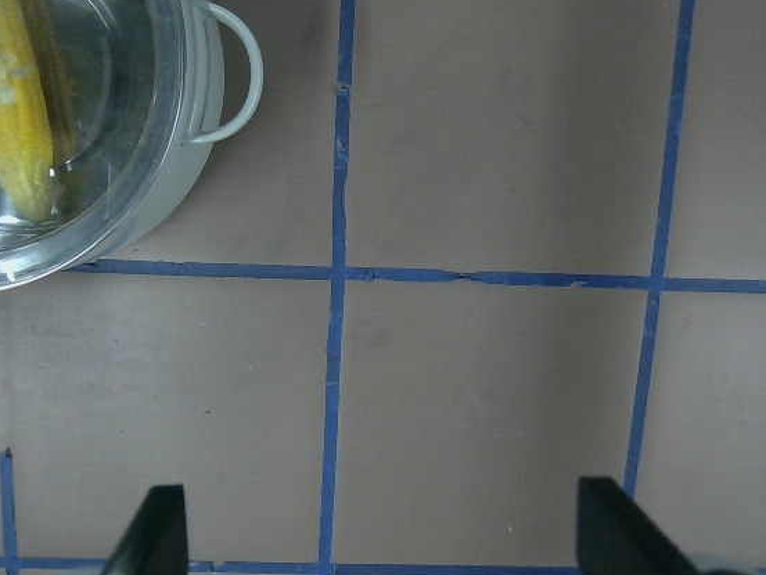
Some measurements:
jaw tip to the pot handle distance = 25 centimetres
left or right from the fingertips to the corn at (x=4, y=108) = Left
required lateral move for the lid = Left
jaw tips to the corn at (x=4, y=108) forward along the tool axis = 21 centimetres
forward TCP travel left to the lid = 23 centimetres
